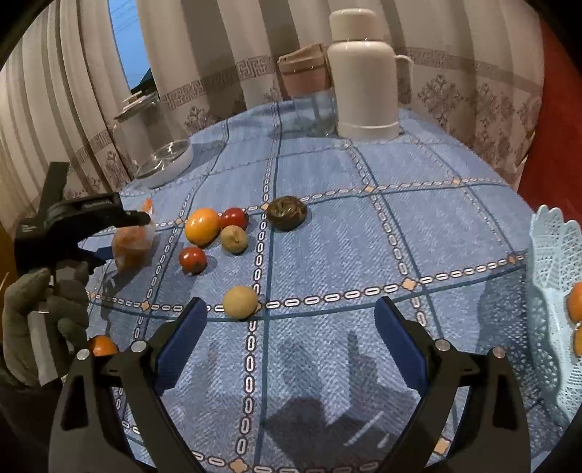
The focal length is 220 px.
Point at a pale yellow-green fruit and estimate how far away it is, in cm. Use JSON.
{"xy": [239, 301], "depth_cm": 16.1}
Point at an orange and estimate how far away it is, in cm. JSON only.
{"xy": [203, 225], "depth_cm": 22.8}
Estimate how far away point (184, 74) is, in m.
0.425
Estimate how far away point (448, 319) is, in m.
0.126
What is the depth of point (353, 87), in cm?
29.1
